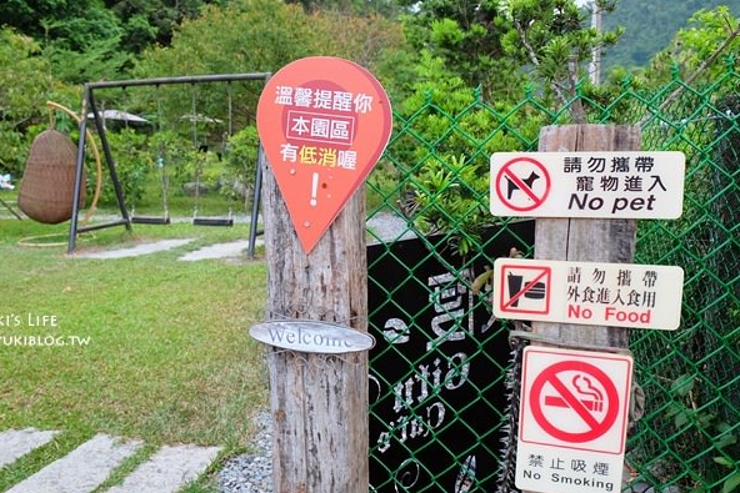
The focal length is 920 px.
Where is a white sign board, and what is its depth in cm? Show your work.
Position in the image: (586, 185)
Edges: (491, 185), (681, 185)
Size in the image = 681 - 491 = 190 px
Actual size ~ 28.1 cm
Distance = focal length * actual size / size in the image = 920 * 28.1 / 190 = 136.1 cm
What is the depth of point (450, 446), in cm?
175.7
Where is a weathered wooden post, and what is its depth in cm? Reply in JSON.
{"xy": [576, 248], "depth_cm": 139.0}
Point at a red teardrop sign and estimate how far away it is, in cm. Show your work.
Position in the image: (321, 136)
Edges: (309, 251), (331, 59)
Size in the image = sqrt((331 - 309)**2 + (251 - 59)**2) = 193 px
Actual size ~ 30.0 cm
Distance = focal length * actual size / size in the image = 920 * 30.0 / 193 = 143.0 cm
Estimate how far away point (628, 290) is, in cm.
136.1
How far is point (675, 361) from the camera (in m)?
1.950
